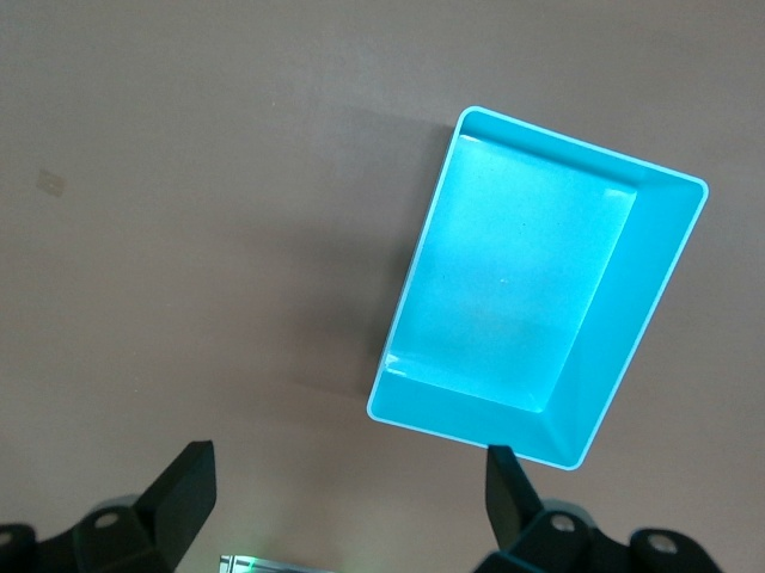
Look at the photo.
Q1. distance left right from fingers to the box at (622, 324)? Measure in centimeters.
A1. right 26.6 cm

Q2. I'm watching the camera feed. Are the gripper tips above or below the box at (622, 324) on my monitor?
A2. below

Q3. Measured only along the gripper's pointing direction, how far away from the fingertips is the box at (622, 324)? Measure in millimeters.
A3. about 325 mm

